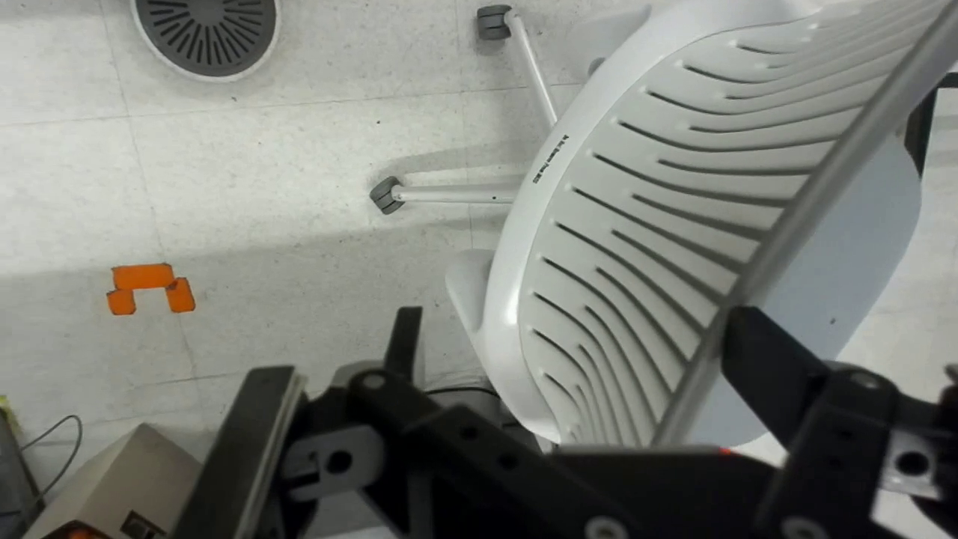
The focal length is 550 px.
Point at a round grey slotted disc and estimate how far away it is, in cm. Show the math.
Position in the image: (210, 31)
Endpoints: (144, 41), (278, 41)
Size in pixels = 278 - 144 = 134 px
Real size ≈ 22.4 cm
Distance = focal length · real size / size in pixels = 550 · 22.4 / 134 = 91.9 cm
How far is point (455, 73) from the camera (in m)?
1.058
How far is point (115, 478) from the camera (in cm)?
102.4
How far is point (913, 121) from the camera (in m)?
1.204
